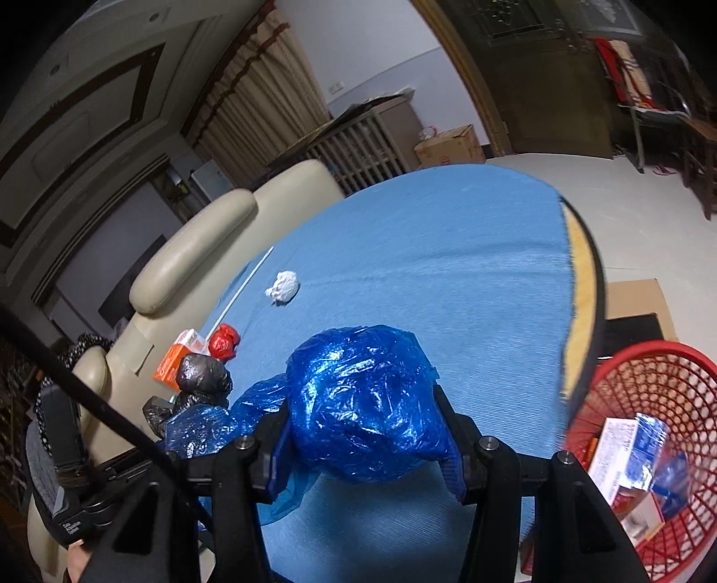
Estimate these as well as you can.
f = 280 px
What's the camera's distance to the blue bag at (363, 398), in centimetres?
8.7 cm
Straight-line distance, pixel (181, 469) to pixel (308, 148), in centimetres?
261.1 cm
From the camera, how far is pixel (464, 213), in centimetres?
38.3 cm
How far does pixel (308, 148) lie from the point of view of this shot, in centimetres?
212.3 cm
